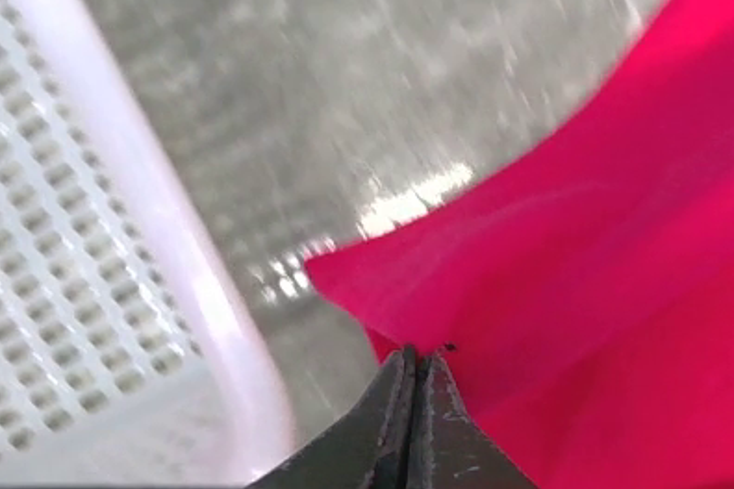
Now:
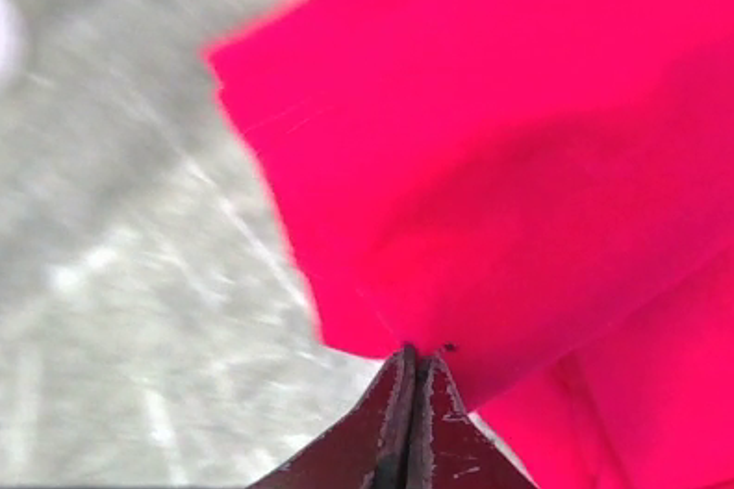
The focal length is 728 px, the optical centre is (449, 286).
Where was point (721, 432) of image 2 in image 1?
out of view
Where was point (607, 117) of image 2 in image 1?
[673, 442]
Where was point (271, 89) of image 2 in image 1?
hidden
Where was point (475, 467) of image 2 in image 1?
on the gripper
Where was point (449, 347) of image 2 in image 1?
moved
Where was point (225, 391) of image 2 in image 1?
out of view
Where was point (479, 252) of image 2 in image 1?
out of view
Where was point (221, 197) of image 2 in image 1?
hidden
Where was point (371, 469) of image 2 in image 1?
on the gripper
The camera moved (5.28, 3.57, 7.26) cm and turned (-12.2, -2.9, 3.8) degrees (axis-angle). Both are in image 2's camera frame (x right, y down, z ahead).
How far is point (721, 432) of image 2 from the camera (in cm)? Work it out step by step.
Match in image 1: out of view, so can't triangulate
Depth: about 20.2 cm
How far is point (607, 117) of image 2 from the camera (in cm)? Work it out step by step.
Match in image 1: (673, 442)
Lens distortion: small
Corrected for the turn = (673, 442) rotated by (12.2, 2.9, -3.8) degrees = (714, 270)
Shift in y = 270 - 117 = 153 px
Pixels from centre = 270 - 286 = -16 px
Depth = (focal length * move down - pixels from centre * move ahead) / shift = (728 * 3.57 - (-16) * 7.26) / 153 = (2598.96 - (-116.16)) / 153 = 2715.12 / 153 = 17.7 cm
